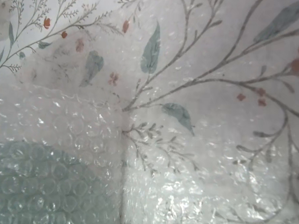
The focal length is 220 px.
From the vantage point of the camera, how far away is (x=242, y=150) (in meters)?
0.126

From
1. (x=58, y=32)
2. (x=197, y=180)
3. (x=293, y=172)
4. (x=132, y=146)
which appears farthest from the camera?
(x=58, y=32)

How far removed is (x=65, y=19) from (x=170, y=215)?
0.182 metres

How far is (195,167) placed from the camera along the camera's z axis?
0.141m

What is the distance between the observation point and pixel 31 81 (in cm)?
24.1

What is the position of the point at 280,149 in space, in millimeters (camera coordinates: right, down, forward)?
(67, 18, 116)

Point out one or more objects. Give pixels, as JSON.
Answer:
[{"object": "wrap", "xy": [70, 129]}]

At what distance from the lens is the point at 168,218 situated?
15.2 cm

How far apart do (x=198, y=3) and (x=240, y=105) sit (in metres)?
0.063

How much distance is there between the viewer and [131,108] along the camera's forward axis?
0.167 m

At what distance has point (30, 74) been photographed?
24.2 cm

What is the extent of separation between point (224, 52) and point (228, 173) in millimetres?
66

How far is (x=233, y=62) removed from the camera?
12.8 cm

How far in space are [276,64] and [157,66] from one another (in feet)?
0.234

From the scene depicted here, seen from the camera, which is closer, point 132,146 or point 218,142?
point 218,142

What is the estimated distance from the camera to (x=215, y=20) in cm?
13.3

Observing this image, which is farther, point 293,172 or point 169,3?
point 169,3

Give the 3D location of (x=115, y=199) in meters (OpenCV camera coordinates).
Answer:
(-0.026, 0.063, 0.168)
